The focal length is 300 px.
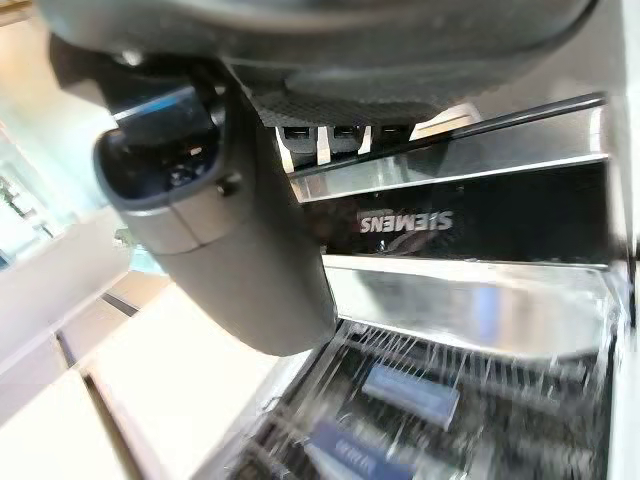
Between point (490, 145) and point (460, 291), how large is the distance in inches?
2.33

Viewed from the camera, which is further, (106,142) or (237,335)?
(237,335)

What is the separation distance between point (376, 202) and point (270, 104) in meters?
0.066

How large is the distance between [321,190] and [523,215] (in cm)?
8.0

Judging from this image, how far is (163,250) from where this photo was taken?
6.7cm

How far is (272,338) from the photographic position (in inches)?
4.23

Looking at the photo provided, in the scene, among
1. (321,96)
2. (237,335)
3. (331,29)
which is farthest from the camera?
(237,335)

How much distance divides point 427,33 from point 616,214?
9.0cm

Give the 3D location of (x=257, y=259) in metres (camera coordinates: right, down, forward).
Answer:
(-0.014, 0.002, 0.073)

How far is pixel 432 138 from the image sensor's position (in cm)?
11.3

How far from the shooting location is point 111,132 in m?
0.061

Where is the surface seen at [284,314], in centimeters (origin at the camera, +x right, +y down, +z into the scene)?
(-1.0, 2.1, 9.7)

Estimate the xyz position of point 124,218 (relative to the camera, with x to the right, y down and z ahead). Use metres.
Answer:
(-0.041, -0.007, 0.063)

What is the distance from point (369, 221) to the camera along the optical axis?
0.441ft

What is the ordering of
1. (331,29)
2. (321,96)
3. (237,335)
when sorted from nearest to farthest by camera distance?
1. (331,29)
2. (321,96)
3. (237,335)

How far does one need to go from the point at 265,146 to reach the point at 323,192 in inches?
2.81

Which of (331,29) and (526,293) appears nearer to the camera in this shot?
(331,29)

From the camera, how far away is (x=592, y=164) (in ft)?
0.296

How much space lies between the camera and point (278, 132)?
0.366ft

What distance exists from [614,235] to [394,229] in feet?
0.236

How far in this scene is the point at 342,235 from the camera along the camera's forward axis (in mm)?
142

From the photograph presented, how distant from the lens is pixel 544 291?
0.109 metres
